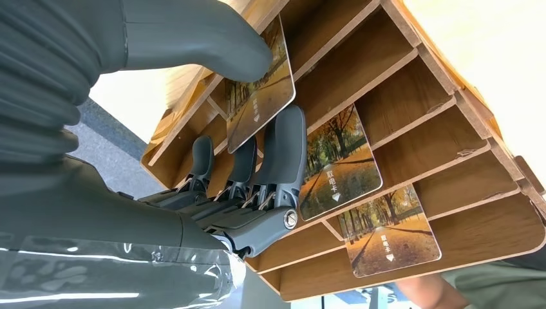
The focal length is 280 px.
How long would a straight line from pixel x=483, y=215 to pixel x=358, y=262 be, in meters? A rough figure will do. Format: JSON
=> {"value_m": 0.08}
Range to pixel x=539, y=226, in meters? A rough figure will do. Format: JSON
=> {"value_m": 0.14}
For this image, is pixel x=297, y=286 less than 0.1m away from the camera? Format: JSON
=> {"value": false}
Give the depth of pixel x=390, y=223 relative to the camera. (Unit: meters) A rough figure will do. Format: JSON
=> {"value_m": 0.17}
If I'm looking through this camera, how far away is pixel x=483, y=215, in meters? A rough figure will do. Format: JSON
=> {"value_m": 0.16}
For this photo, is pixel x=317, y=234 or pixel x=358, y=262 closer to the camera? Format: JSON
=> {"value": "pixel x=358, y=262"}
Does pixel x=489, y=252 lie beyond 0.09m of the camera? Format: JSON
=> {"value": true}
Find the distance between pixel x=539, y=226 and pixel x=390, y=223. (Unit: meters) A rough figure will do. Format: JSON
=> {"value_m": 0.07}
